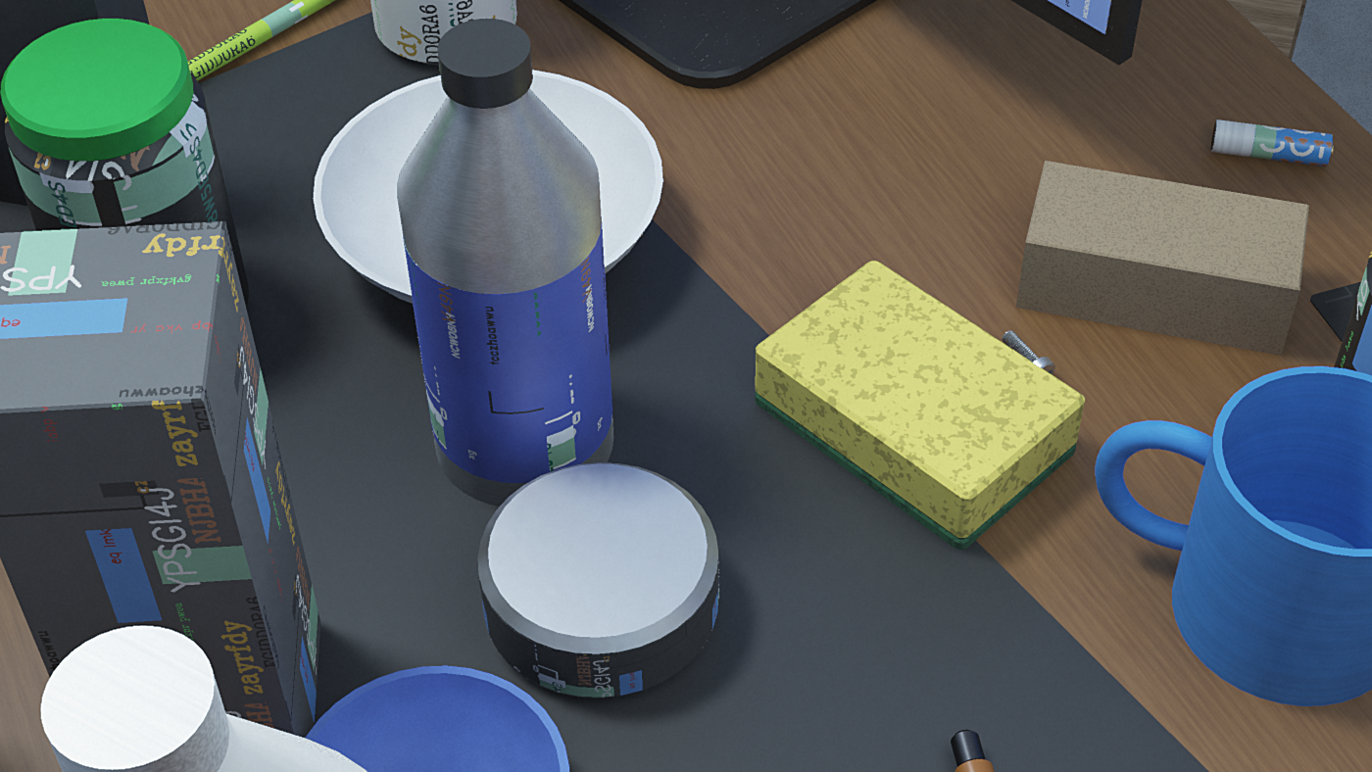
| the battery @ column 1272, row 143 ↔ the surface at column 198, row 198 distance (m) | 0.458 |
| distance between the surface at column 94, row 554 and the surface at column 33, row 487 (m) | 0.033 |
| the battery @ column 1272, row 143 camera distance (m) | 0.913 |
